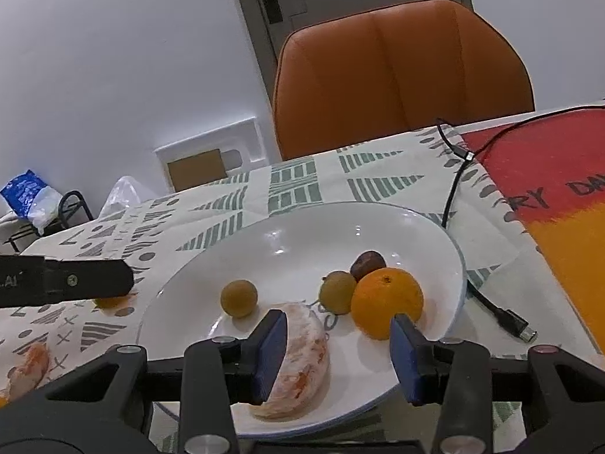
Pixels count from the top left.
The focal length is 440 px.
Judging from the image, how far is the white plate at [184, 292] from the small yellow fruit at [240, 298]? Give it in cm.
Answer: ~4.4 cm
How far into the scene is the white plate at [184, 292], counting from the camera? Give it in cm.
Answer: 29.8 cm.
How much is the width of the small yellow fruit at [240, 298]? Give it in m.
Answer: Approximately 0.027 m.
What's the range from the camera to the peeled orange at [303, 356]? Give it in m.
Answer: I'd say 0.222 m.
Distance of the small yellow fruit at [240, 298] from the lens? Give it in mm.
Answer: Maybe 291 mm.
